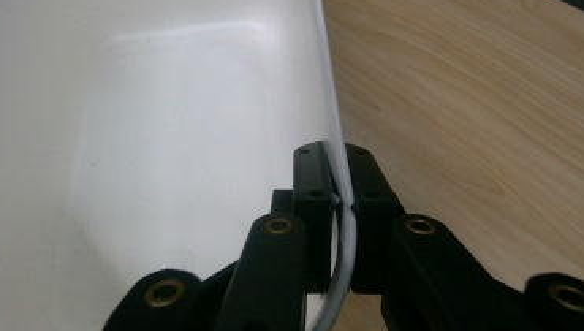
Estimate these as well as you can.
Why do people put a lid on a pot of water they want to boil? To keep the heat in
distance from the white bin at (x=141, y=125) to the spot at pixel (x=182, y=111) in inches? 1.2
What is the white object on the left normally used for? Holding or carrying things
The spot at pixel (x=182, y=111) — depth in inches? 9.9
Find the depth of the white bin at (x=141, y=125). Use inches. 9.9
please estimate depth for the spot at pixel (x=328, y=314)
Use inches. 3.0
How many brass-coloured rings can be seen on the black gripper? There are four brass-coloured rings.
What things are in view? A black gripper, a white container and a wood-grain surface are in view.
